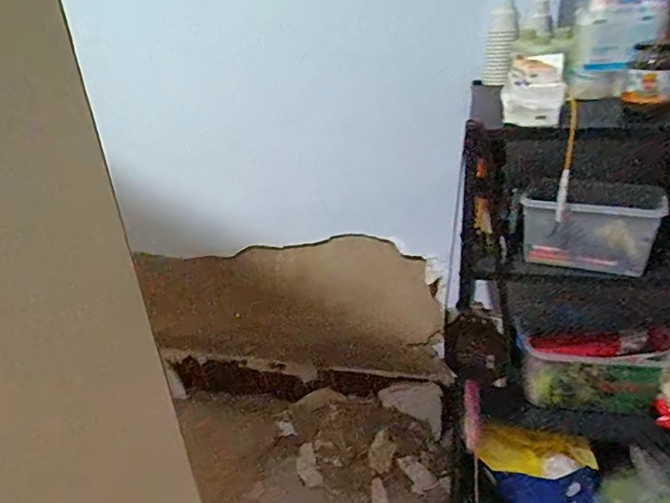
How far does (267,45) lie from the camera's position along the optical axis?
5.114 feet

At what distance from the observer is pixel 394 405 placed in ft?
5.724

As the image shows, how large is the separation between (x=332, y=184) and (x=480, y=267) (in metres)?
0.660

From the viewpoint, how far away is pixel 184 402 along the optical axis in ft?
5.258

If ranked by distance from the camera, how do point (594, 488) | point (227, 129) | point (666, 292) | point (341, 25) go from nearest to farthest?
point (666, 292) → point (594, 488) → point (341, 25) → point (227, 129)

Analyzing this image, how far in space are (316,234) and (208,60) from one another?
62.2cm

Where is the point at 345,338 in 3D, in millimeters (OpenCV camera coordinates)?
(36, 296, 1777)

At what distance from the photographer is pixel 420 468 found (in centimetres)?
164.5

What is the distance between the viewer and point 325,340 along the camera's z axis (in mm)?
1803

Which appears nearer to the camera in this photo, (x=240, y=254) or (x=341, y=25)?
(x=341, y=25)

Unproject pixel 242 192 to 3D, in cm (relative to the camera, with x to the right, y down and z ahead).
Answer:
(-30.1, -19.0, 170.9)

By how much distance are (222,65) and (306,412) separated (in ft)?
3.695

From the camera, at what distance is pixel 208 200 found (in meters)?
1.733

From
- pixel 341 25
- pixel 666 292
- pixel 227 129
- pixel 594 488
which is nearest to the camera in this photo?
pixel 666 292

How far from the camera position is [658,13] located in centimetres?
97.3

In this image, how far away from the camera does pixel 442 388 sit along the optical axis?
1681 mm

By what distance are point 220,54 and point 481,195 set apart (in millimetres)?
990

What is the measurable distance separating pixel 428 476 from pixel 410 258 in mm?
685

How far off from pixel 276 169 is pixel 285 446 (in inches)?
34.47

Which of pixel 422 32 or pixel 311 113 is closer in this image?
pixel 422 32

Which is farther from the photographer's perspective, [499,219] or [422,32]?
[422,32]

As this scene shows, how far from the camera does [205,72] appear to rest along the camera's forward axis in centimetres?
162.9

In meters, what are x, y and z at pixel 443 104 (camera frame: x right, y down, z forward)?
(0.271, -0.365, 1.327)
